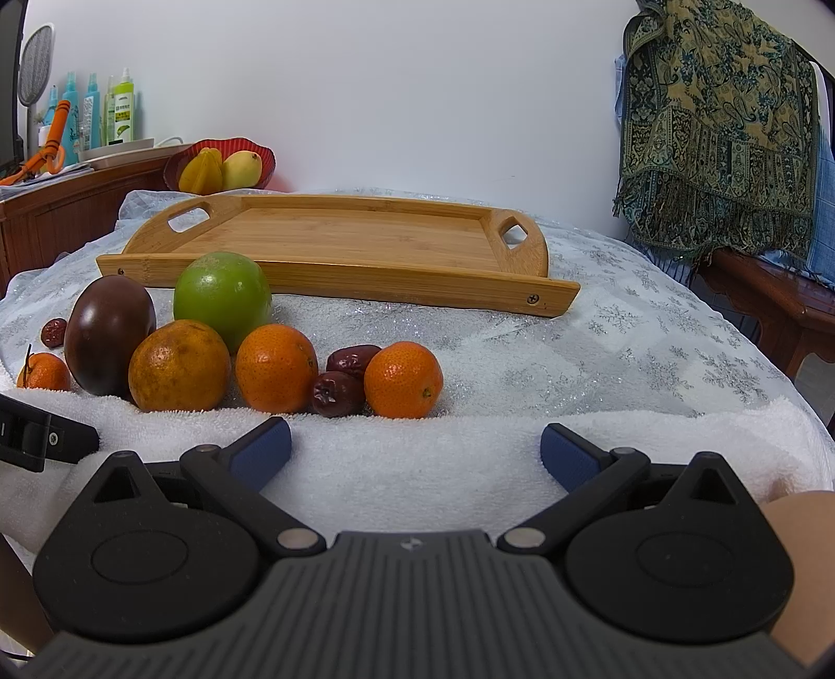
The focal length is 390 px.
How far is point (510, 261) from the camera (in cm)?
30.4
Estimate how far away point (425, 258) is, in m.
0.317
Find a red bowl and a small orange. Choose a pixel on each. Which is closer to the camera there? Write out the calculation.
Red bowl: at (189, 152), depth ≈ 62.0 cm
Small orange: at (404, 378), depth ≈ 16.0 cm
Depths: 16.0 < 62.0
Answer: small orange
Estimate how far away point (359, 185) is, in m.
0.762
